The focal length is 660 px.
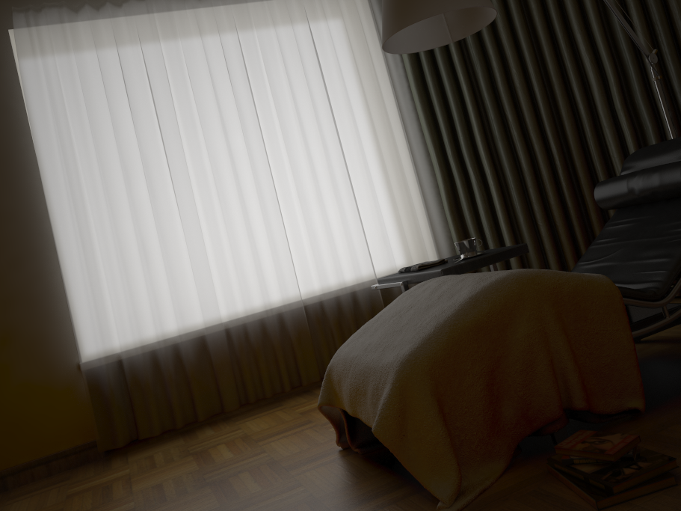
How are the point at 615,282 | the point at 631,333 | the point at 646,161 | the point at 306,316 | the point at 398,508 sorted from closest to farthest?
the point at 398,508 → the point at 631,333 → the point at 615,282 → the point at 646,161 → the point at 306,316

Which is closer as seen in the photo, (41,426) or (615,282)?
(615,282)

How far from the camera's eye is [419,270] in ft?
9.82

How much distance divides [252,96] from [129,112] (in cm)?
67

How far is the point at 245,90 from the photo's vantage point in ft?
12.0

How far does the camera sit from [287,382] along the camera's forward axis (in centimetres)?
359

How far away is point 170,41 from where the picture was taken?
3.51 metres

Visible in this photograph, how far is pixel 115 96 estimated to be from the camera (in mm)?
3431

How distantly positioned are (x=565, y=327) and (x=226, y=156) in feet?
7.15

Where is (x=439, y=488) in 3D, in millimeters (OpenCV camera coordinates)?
(259, 603, 1789)

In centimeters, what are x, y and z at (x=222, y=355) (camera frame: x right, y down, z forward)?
(-61, 51, 349)

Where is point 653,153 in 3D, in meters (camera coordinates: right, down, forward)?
(1.30, -0.42, 2.72)

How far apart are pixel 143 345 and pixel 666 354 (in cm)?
238

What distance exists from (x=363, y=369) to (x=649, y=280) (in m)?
1.04

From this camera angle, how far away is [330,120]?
3.80m

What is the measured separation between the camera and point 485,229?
3.82 metres

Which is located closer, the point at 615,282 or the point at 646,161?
the point at 615,282

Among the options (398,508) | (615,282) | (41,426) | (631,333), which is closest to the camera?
(398,508)

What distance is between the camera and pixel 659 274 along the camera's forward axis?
2.26m

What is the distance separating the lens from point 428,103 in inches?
154

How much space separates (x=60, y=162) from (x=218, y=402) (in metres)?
1.47

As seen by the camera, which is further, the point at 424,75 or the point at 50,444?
the point at 424,75

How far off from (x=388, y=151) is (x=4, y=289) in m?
2.20
